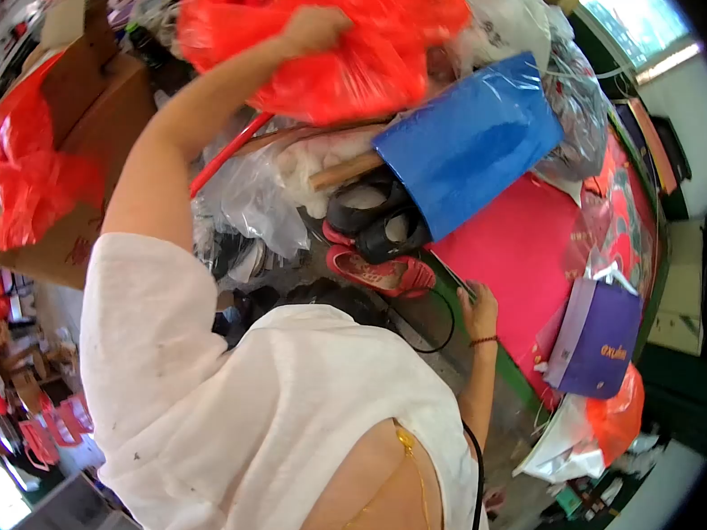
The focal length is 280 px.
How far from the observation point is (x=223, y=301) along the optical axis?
40.83 inches

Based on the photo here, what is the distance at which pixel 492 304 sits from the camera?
0.446 meters

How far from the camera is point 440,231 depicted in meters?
0.523

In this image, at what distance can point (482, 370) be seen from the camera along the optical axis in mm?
409

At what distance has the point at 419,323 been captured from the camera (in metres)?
0.588

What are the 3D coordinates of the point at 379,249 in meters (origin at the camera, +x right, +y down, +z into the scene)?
(0.050, -0.030, 0.523)

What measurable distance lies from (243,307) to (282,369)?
892 millimetres

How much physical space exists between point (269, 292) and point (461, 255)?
0.740 metres

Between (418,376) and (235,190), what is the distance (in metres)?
0.448

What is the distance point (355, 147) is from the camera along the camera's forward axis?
1.569 feet

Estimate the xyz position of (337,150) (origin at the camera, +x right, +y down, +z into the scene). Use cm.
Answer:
(-2.6, -20.6, 46.6)

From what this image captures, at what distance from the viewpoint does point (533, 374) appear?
68.2 cm

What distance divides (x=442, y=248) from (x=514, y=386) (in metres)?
0.473

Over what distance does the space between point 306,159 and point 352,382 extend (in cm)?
37.9

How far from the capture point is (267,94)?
1.124ft

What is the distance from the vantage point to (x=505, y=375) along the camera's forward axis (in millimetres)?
640

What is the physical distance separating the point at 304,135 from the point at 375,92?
7.05 inches

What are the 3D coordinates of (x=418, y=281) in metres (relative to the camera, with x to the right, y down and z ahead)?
(0.134, 0.034, 0.558)
